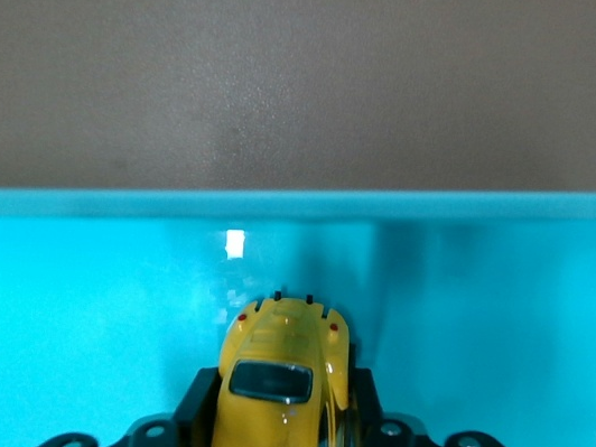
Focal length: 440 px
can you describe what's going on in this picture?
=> a yellow toy beetle car sits at the bottom of the view, with black gripper parts on either side of it. behind it is a shiny bright blue surface with a raised edge, like a tray or bin. past that edge there's a plain grey-brown surface.
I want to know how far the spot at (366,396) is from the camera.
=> That's 136 millimetres.
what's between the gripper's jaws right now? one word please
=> car
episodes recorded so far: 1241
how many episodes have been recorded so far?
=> 1241 episodes
